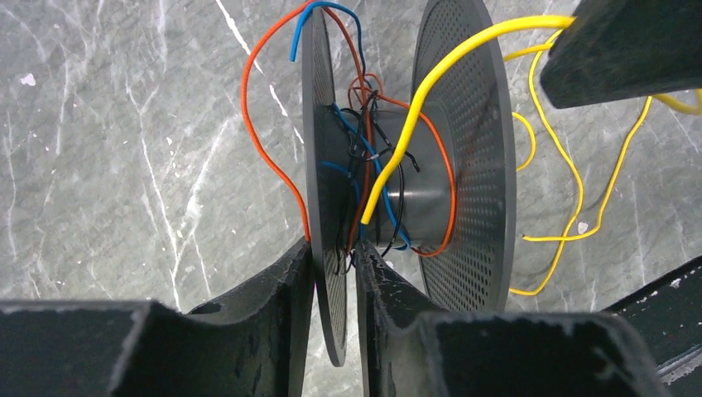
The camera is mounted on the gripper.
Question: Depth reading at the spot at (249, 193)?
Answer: The spot at (249, 193) sits about 12.3 inches away.

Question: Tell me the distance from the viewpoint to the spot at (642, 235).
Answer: That's 12.1 inches.

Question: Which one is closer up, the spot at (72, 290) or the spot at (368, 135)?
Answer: The spot at (368, 135), I think.

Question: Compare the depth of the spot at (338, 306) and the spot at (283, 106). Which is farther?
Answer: The spot at (283, 106) is more distant.

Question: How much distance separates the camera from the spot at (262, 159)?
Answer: It's roughly 12.3 inches from the lens.

